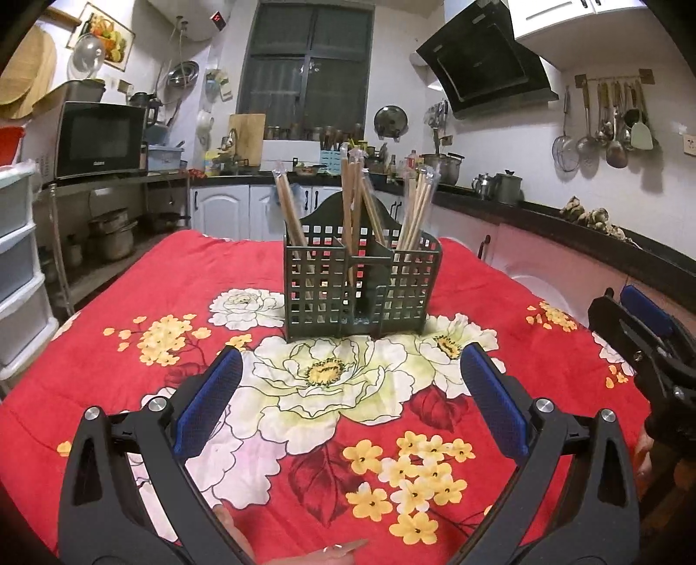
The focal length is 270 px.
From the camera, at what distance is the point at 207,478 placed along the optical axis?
11.8cm

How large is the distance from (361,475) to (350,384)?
9.3cm

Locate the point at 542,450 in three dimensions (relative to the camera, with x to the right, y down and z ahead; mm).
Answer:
(50, 45, 44)

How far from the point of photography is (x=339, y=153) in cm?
209.9

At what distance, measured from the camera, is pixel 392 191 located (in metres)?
1.431

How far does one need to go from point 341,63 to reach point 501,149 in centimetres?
171.4

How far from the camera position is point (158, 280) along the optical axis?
37.2cm

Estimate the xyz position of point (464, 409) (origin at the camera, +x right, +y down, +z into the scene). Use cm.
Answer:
(10.4, 11.7, 20.1)

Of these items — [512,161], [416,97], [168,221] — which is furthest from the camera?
[416,97]

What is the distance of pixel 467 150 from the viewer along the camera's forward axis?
1538mm

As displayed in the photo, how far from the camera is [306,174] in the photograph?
6.335ft

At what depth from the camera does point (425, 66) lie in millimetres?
1867

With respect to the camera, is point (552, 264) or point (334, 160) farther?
point (334, 160)

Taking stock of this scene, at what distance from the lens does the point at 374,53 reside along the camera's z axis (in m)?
1.816

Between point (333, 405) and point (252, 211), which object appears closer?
point (333, 405)

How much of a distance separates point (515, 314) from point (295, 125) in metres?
2.273

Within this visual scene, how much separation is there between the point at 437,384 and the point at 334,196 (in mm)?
240

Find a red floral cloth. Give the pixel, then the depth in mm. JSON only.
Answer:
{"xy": [131, 313], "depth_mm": 273}
